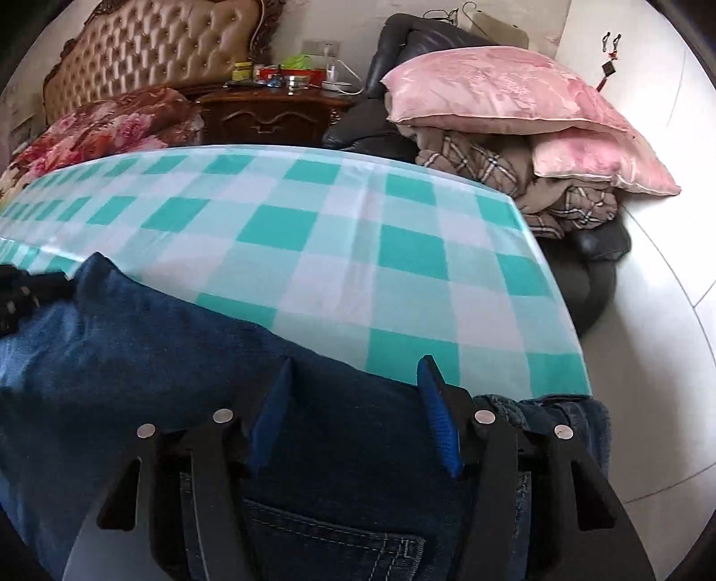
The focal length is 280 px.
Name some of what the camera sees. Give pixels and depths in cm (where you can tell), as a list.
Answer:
- plaid blanket (492, 174): 48.6 cm
- wooden nightstand (273, 111): 75.6 cm
- tufted headboard (148, 48)

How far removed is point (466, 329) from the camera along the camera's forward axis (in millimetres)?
174

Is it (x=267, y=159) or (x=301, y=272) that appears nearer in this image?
(x=301, y=272)

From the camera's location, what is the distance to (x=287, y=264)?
0.622 ft

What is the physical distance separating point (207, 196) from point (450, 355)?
26.1 centimetres

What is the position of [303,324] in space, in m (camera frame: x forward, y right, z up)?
(0.159, -0.033, -0.017)

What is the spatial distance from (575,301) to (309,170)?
0.696 m

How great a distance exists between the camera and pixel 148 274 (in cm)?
16.4

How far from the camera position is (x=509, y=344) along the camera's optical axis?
170 mm

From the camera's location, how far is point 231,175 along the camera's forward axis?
0.267 m

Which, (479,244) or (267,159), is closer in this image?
(479,244)

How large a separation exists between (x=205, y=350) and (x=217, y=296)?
0.178ft

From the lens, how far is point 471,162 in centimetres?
48.2

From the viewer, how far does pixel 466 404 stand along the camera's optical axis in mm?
83

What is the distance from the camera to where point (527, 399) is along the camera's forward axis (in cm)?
14.0

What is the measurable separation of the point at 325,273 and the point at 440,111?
41.6cm

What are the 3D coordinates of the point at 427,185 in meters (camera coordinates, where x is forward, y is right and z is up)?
(0.305, 0.081, 0.132)

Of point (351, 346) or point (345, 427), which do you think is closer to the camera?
point (345, 427)
